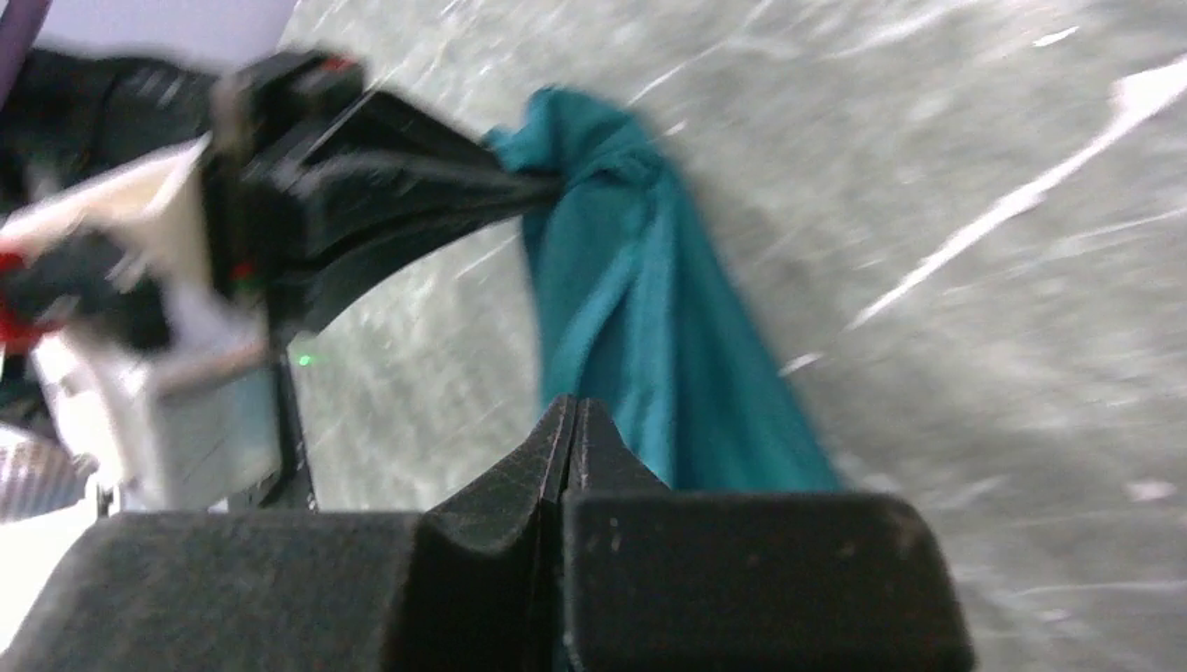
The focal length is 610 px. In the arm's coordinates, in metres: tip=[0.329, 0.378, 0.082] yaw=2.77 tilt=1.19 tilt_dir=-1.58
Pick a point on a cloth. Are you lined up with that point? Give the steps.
Cloth: at (652, 349)
Going straight down, the gripper lands at: (717, 418)
Offset right in the image ≈ -0.020 m
Offset up in the image ≈ 0.024 m
Image right, in the arm's axes = (cos(yaw), sin(yaw)) = (cos(2.77), sin(2.77)) = (-0.932, 0.363)
Image up, in the arm's axes = (-sin(yaw), cos(yaw)) = (-0.363, -0.932)
Move = offset right × image right + offset up × image up = -0.020 × (-0.932, 0.363) + 0.024 × (-0.363, -0.932) = (0.010, -0.030) m
New position = tip + move = (0.329, 0.378) + (0.010, -0.030) = (0.339, 0.348) m
Distance to move = √(0.010² + (-0.030)²) = 0.032 m
Lined up (within 0.02 m)? 0.032 ≥ 0.02, so no
